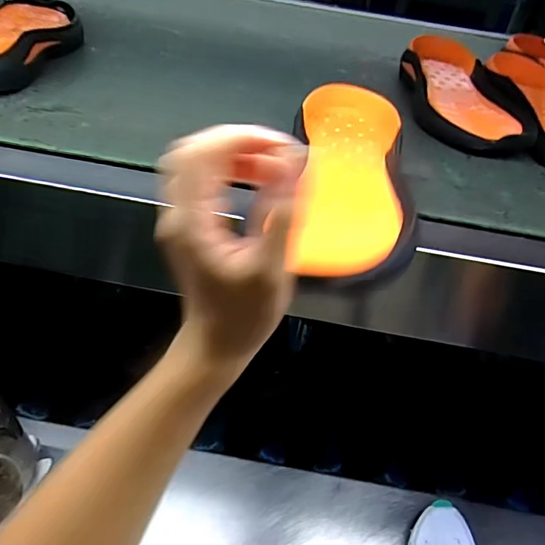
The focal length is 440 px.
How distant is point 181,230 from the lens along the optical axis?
197 mm

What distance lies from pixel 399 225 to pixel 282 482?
443 millimetres

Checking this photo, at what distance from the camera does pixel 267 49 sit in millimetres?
676

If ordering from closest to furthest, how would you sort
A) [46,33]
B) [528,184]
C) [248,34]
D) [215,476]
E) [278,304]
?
[278,304], [528,184], [46,33], [215,476], [248,34]

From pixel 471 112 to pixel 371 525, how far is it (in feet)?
1.735

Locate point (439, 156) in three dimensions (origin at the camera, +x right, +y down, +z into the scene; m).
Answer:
(0.174, -0.119, 0.452)

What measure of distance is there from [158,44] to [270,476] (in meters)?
0.618

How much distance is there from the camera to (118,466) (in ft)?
0.707

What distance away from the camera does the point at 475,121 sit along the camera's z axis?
485mm

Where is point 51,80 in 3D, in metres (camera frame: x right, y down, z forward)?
(-0.240, -0.210, 0.521)

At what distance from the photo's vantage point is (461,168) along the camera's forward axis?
0.435m

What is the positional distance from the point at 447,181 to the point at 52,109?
0.391 metres

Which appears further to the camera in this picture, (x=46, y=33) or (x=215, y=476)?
(x=215, y=476)

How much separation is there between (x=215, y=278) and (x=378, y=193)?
7.09 inches

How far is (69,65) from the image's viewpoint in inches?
21.91

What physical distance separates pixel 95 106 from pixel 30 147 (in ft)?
0.338

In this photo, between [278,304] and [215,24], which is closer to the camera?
[278,304]

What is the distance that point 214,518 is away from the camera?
0.564 meters

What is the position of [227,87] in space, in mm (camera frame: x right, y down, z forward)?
(-50, -218, 546)

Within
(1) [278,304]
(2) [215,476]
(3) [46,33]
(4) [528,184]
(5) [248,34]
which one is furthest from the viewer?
(5) [248,34]

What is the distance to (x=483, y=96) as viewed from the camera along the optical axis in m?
0.535

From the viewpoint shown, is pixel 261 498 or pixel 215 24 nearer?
pixel 261 498

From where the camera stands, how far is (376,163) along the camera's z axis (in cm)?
36.5
